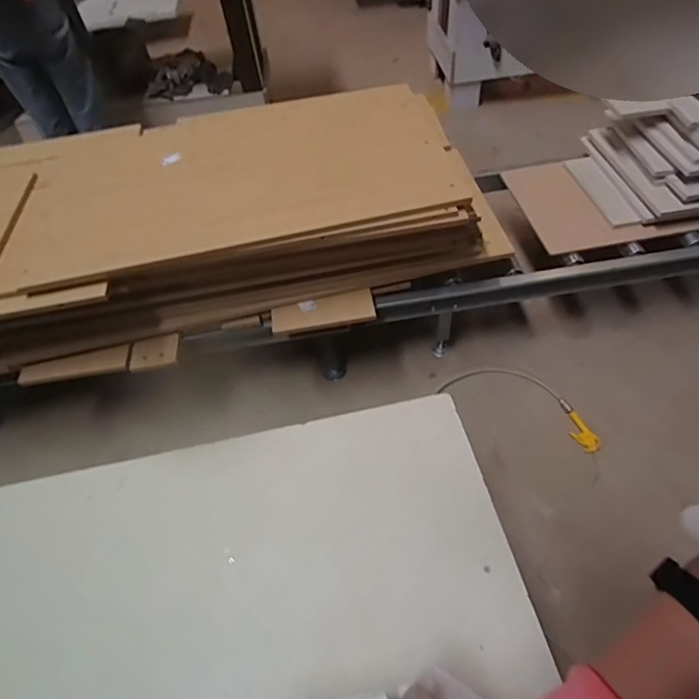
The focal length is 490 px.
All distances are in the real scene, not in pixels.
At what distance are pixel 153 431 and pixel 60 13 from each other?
1631mm

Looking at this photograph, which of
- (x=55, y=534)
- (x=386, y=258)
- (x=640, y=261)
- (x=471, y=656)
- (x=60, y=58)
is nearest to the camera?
(x=471, y=656)

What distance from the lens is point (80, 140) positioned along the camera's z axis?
5.243 ft

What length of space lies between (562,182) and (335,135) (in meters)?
0.82

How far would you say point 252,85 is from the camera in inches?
101.07

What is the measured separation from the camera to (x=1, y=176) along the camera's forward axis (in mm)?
1475

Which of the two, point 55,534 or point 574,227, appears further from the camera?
point 574,227

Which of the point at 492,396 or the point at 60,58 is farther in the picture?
the point at 60,58

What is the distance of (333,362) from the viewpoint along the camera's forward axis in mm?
1710

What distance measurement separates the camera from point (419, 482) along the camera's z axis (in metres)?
0.66

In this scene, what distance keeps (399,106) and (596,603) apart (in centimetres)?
151.7

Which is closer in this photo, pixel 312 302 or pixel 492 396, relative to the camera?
pixel 312 302

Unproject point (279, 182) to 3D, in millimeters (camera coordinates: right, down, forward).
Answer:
(-216, -511, 1513)

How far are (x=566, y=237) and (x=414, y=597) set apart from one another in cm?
138.2

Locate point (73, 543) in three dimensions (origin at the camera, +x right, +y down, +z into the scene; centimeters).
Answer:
(-36.0, 25.3, 64.5)

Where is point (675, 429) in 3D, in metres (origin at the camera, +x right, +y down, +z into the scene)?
(0.986, 0.242, 1.497)

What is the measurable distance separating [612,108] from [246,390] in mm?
1565

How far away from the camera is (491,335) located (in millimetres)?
1726

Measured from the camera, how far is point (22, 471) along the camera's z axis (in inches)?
60.60

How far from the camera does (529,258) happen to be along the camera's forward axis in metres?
2.02

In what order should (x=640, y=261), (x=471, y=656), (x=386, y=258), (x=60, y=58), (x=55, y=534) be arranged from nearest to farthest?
(x=471, y=656) < (x=55, y=534) < (x=386, y=258) < (x=640, y=261) < (x=60, y=58)

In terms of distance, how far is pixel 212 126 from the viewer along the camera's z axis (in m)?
1.61

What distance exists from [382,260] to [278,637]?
1.03 meters
